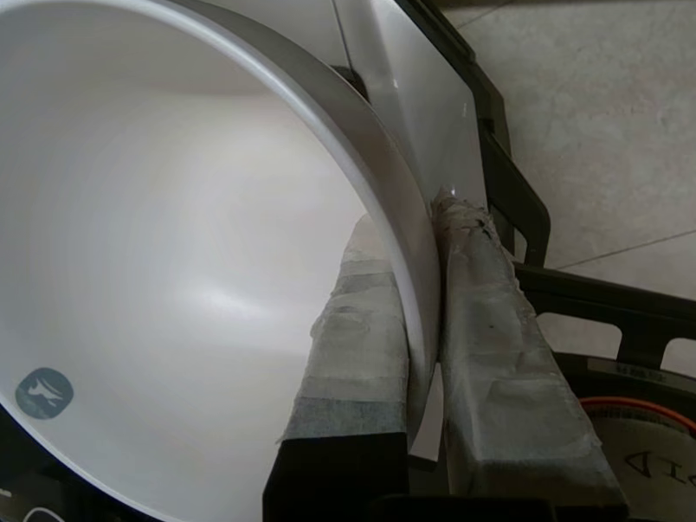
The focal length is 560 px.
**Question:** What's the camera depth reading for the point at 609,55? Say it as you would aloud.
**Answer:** fifty-nine centimetres

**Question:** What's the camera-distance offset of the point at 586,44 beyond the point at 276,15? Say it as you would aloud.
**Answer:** thirteen centimetres

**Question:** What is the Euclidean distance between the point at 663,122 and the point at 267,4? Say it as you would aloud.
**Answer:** forty-five centimetres

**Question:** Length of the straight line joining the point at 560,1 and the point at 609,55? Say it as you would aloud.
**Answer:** eight centimetres

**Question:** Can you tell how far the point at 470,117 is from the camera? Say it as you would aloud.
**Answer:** forty-six centimetres

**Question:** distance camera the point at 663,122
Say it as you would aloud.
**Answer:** sixty centimetres

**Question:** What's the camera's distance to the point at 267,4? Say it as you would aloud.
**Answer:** forty-six centimetres

